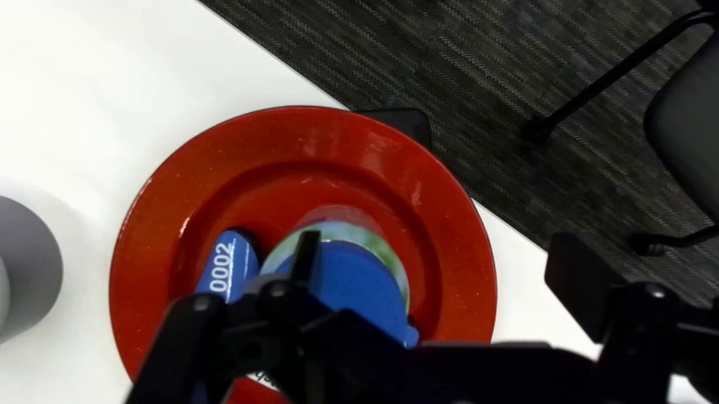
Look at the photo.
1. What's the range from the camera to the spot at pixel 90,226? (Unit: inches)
Maybe 11.3 inches.
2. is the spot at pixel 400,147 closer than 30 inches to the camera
yes
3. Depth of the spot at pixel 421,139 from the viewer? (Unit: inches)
The camera is 41.3 inches from the spot at pixel 421,139.
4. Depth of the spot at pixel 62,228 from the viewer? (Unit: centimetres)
Estimated at 28.5 centimetres.
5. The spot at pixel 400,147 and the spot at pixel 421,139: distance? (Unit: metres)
That's roughly 0.797 metres.
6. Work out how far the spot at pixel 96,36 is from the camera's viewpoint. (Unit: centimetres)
I'd estimate 27.3 centimetres.
